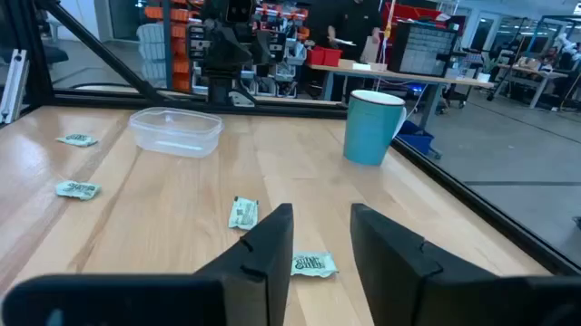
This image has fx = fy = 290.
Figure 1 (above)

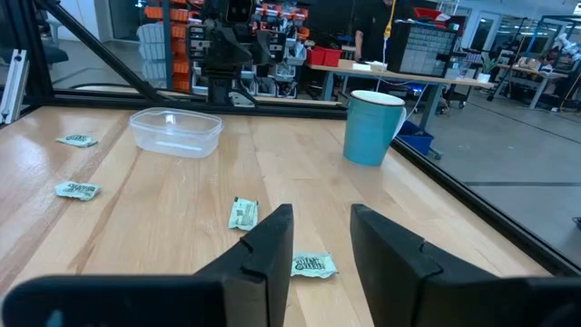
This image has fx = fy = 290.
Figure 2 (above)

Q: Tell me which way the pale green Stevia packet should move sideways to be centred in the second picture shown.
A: right
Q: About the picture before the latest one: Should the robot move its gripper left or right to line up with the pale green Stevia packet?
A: left
